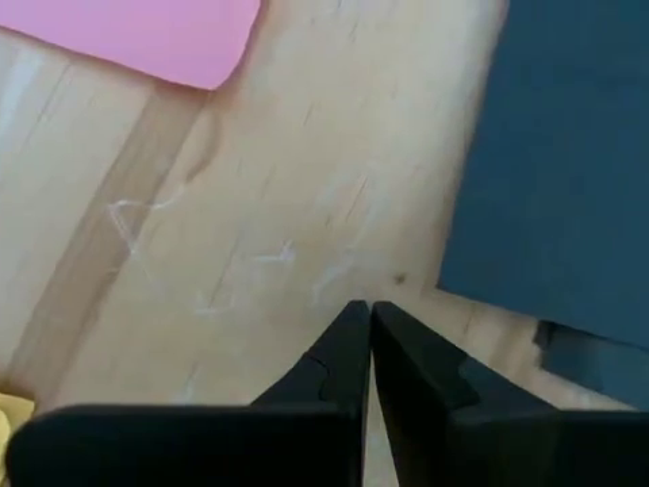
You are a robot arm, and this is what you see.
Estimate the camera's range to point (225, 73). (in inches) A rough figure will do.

I'd estimate 4 in.

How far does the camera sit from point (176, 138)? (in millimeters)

I'd estimate 111 mm.

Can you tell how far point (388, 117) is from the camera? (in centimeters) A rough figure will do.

Around 11 cm.

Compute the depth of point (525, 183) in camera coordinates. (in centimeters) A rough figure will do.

11 cm, roughly.

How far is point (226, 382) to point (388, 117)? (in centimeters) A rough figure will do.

approx 8 cm

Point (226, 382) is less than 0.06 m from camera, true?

no

